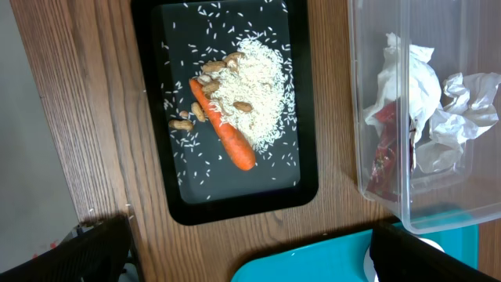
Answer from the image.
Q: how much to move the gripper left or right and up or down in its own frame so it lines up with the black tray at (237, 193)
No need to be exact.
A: 2 centimeters left, 14 centimeters down
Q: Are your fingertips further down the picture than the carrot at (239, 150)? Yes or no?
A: Yes
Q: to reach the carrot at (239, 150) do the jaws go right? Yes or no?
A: No
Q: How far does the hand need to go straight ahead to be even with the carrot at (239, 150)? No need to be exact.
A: Roughly 20 centimeters
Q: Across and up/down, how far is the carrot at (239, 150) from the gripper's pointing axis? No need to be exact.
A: 2 centimeters left, 7 centimeters down
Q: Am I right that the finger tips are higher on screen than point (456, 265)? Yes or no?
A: Yes
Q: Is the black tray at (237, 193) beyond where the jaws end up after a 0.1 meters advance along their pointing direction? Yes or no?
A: Yes
